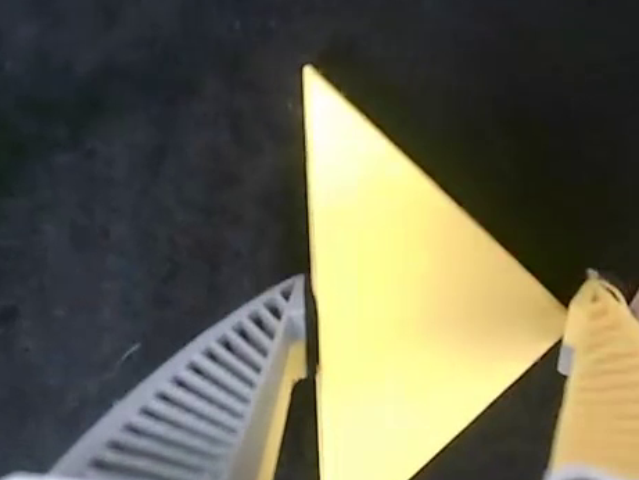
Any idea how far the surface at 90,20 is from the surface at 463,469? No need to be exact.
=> Approximately 4 inches.
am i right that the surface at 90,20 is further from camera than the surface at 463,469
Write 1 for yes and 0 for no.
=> 0
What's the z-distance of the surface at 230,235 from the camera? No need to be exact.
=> Around 4 inches.
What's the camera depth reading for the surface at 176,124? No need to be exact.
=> It's roughly 4 inches from the lens.
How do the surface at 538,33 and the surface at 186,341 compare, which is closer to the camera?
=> The surface at 538,33, by the look of it.
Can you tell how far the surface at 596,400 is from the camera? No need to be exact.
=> About 4 inches from the camera.
